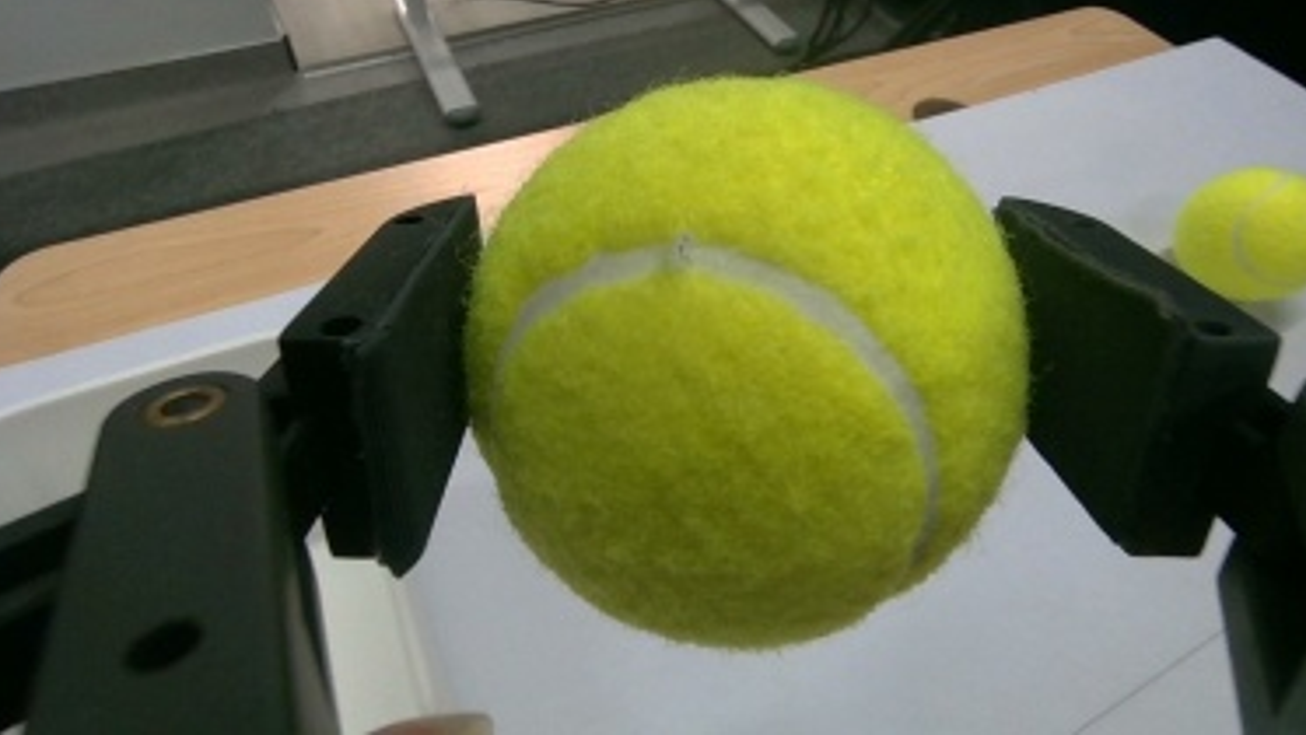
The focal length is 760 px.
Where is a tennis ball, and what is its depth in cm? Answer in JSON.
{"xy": [744, 330], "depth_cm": 7.4}
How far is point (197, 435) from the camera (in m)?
0.069
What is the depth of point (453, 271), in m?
0.098
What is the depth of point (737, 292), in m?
0.075
